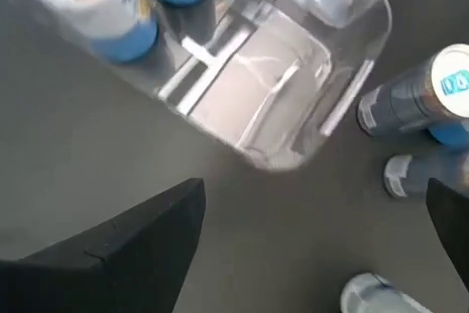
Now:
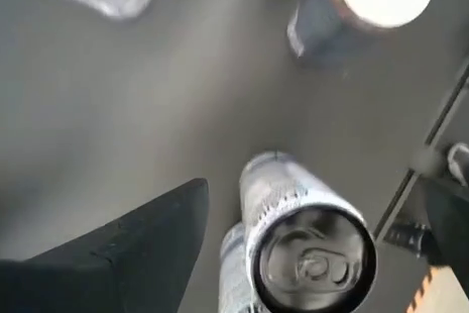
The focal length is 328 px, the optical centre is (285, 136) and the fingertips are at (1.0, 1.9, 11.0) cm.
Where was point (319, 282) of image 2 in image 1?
out of view
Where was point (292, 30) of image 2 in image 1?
[396, 174]
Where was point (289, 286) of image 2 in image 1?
out of view
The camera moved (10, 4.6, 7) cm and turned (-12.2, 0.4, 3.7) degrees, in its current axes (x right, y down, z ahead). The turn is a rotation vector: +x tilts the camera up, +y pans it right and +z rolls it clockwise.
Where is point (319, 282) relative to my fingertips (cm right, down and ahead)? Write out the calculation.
Same point in image 1: out of view, so can't triangulate
Depth by eye ≈ 12.3 cm
Right of the camera = (x - centre x) * depth / focal length = (319 - 285) * 12.3 / 328 = 1.3 cm
Down from the camera = (y - centre y) * depth / focal length = (282 - 136) * 12.3 / 328 = 5.5 cm
Offset = (right, down, depth) - fingertips = (1.3, 5.5, 12.3) - (1.0, 1.9, 11.0) = (0.3, 3.6, 1.3) cm
Between the fingers? no
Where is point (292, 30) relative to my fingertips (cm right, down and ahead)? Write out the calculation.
Same point in image 1: (396, 174)
Lens distortion: small
Corrected for the turn = (396, 174) rotated by (12.2, -0.4, -3.7) degrees = (393, 97)
Disparity in x = 393 - 292 = 101 px
Pixels from centre = 393 - 285 = 108 px
Depth = (focal length * move right - pixels from centre * move ahead) / disparity = (328 * 10 - 108 * 7) / 101 = (3280 - 756) / 101 = 2524 / 101 = 25.0 cm
Right of the camera = (x - centre x) * depth / focal length = (292 - 285) * 25.0 / 328 = 0.5 cm
Down from the camera = (y - centre y) * depth / focal length = (30 - 136) * 25.0 / 328 = -8.1 cm
Offset = (right, down, depth) - fingertips = (0.5, -8.1, 25.0) - (1.0, 1.9, 11.0) = (-0.5, -10.0, 14.0) cm
Between the fingers? no
